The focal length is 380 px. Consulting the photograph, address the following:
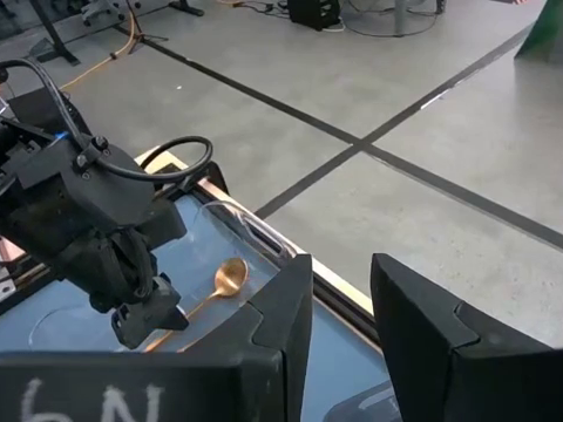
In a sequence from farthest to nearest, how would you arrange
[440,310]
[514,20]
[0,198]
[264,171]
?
[514,20], [264,171], [0,198], [440,310]

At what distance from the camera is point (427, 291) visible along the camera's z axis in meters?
0.078

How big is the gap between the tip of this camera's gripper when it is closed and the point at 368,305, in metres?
0.370

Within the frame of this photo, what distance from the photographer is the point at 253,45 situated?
10.683 feet

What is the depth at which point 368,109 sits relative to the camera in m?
2.285

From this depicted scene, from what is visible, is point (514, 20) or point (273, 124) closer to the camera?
point (273, 124)

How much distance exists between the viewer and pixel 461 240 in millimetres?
1492

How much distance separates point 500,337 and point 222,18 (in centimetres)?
435.1

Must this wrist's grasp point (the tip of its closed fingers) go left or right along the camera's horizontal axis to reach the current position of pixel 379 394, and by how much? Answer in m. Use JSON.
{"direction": "right", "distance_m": 0.068}

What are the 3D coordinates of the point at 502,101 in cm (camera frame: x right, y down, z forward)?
(128.5, -63.8, 210.0)

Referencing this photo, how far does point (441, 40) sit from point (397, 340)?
319.2 cm

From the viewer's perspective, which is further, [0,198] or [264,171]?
[264,171]

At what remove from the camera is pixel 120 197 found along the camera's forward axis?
0.293 metres

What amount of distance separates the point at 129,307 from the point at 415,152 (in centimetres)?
183.6

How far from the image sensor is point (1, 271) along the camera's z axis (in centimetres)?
59.7

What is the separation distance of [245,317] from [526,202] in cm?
183.6

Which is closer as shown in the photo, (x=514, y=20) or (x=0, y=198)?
(x=0, y=198)

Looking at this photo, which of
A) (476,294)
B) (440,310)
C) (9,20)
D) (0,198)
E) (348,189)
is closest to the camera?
(440,310)

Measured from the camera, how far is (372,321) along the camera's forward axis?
0.440 m

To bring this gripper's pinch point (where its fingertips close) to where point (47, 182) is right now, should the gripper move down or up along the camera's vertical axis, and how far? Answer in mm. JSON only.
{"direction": "up", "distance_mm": 37}

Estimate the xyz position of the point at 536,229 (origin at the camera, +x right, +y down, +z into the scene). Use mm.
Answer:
(1034, 74, 1457)

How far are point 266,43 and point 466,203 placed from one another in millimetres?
2318

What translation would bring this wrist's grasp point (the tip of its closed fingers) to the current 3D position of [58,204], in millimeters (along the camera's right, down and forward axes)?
(-175, -22, 170)

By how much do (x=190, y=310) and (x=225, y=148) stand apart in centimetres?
182.8

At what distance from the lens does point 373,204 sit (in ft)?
5.653

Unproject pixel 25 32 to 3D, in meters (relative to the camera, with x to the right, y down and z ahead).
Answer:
(-2.803, -1.967, 4.380)

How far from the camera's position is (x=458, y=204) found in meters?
1.630
